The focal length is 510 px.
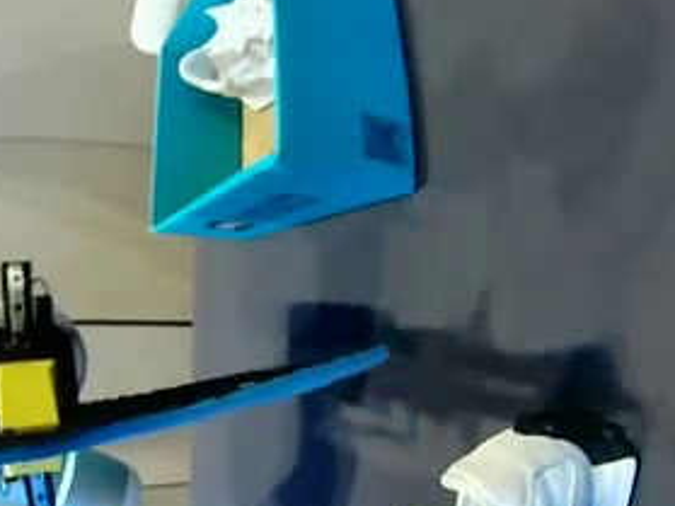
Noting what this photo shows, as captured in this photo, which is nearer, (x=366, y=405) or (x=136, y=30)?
(x=366, y=405)

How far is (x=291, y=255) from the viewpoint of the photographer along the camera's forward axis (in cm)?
63.3

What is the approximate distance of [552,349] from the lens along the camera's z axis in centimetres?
32.7

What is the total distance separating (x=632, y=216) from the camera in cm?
28.5

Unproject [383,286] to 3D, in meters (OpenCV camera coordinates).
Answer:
(0.044, 0.031, 0.483)

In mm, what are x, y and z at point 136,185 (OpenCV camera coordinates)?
(-728, -269, 1777)

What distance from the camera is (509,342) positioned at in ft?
1.177

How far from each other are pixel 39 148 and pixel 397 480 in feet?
5.738

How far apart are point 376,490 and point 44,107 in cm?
177.5

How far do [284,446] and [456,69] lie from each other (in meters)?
0.477

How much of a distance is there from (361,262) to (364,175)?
11.6cm

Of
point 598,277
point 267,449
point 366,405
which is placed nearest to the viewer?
point 598,277

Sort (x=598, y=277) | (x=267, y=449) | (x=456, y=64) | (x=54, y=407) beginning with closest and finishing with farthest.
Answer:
1. (x=54, y=407)
2. (x=598, y=277)
3. (x=456, y=64)
4. (x=267, y=449)

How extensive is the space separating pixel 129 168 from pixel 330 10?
157.4cm

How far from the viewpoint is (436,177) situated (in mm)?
435

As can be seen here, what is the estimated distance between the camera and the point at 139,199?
5.752ft

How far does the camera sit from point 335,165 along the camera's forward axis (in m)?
0.404

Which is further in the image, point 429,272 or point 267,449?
point 267,449

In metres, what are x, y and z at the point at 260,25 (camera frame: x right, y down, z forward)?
(-0.072, -0.255, 0.524)

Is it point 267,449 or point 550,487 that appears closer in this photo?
point 550,487

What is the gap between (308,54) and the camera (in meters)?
0.400

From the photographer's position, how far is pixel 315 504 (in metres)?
0.535

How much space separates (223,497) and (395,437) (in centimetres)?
44.6
